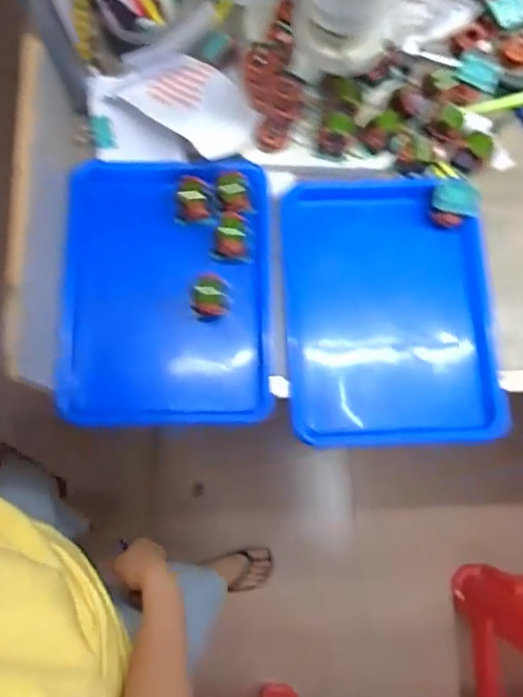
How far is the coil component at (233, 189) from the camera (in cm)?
65.2
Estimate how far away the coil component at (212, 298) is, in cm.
63.2
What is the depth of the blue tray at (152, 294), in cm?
63.8
